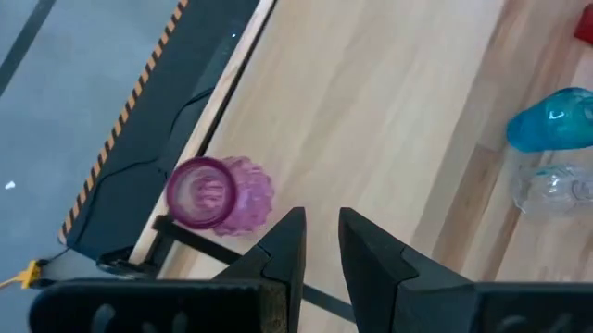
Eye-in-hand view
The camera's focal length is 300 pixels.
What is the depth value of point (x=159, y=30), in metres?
1.327
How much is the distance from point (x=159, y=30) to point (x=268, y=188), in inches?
55.1
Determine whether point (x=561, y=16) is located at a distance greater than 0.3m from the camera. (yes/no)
Yes
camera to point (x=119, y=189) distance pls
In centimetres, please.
122.6
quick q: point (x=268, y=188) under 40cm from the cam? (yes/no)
Yes
